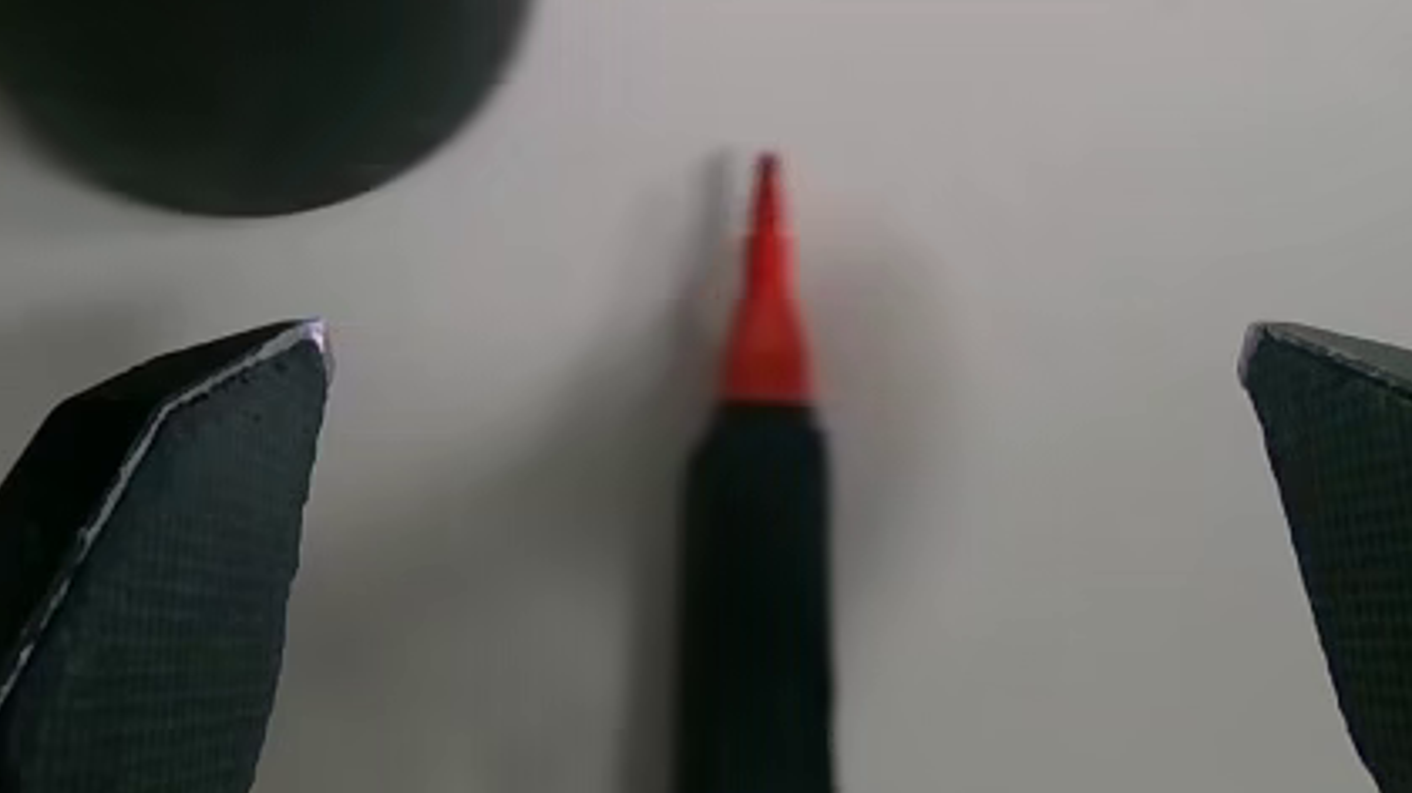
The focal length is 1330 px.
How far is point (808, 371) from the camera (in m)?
0.13
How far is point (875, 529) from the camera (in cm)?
13.0
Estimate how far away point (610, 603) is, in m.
0.12
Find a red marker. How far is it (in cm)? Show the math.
Position in the image: (761, 549)
Endpoints: (677, 603), (828, 603)
Size in the image = 828 - 677 = 151 px
True size ≈ 1.4 cm
Distance from the camera = focal length · true size / size in the image = 1330 · 1.4 / 151 = 12.3 cm
